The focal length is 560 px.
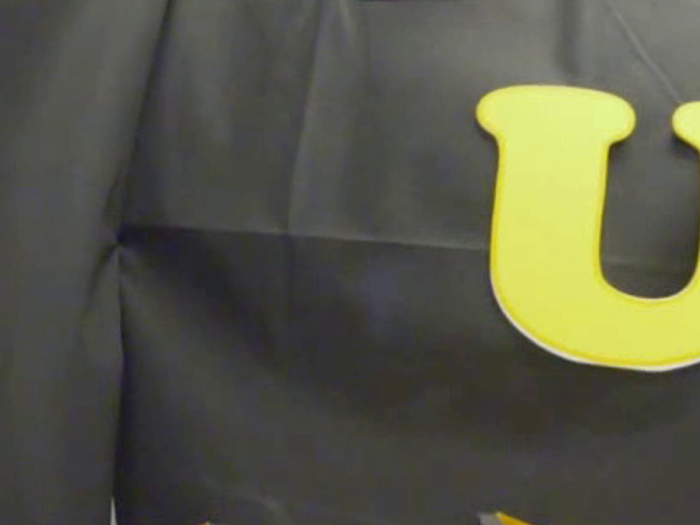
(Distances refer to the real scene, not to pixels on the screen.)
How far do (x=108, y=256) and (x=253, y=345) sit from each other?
0.828 ft

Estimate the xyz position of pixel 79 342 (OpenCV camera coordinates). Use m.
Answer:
(-0.358, 0.116, 0.657)

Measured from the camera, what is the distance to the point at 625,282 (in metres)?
0.477

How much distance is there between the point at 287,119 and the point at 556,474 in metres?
0.536

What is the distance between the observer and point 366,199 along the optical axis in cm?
58.0

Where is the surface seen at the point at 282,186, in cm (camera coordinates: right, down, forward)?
(-7.8, -10.0, 62.1)

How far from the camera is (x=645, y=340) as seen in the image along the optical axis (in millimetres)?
464

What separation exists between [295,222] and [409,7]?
0.310 m

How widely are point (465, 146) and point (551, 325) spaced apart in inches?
8.60

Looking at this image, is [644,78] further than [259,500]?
No

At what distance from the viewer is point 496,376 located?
525mm

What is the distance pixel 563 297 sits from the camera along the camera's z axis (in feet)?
1.629

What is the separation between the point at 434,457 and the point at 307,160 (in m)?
0.398

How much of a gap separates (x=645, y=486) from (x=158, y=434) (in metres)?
0.632

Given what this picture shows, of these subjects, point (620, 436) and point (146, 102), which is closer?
point (620, 436)

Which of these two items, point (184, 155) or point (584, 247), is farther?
point (184, 155)

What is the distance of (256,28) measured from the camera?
0.636 meters

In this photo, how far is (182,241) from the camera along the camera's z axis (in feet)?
2.215

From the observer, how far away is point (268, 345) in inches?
24.74

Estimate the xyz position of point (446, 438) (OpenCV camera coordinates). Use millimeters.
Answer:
(103, 211, 547)

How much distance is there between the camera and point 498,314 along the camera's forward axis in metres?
0.523
